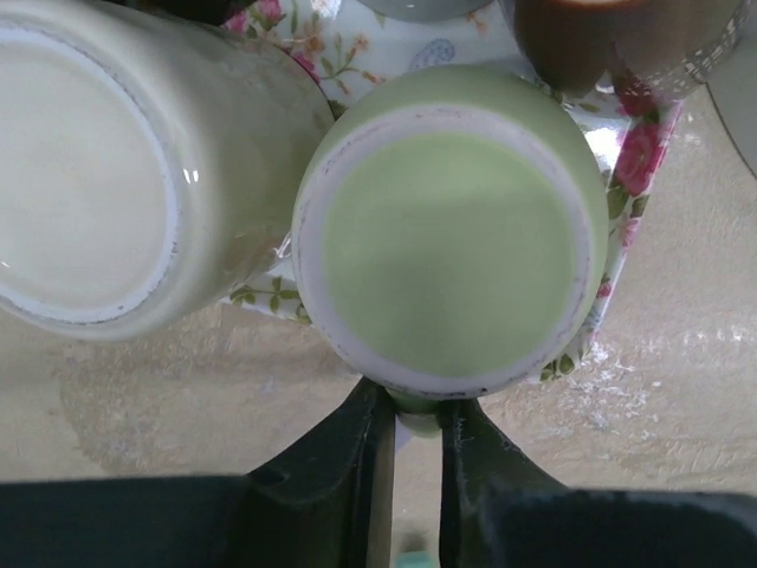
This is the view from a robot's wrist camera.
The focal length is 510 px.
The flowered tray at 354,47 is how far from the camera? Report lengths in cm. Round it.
18 centimetres
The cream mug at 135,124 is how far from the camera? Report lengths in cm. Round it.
11 centimetres
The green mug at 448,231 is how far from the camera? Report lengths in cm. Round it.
9 centimetres
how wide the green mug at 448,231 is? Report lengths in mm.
58 millimetres
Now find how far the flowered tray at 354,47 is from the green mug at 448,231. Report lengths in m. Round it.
0.12 metres
